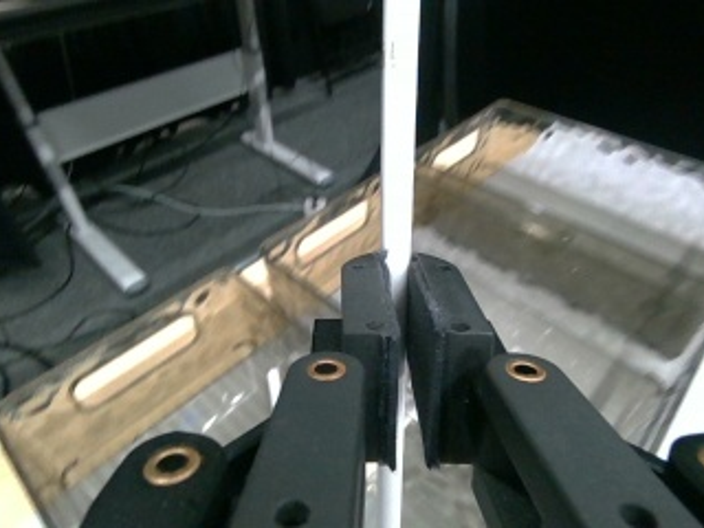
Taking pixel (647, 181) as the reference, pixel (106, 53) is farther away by 41in.
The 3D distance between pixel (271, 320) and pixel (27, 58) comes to 60in.
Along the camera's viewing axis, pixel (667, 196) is 17in out.
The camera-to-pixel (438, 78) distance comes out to 58in.
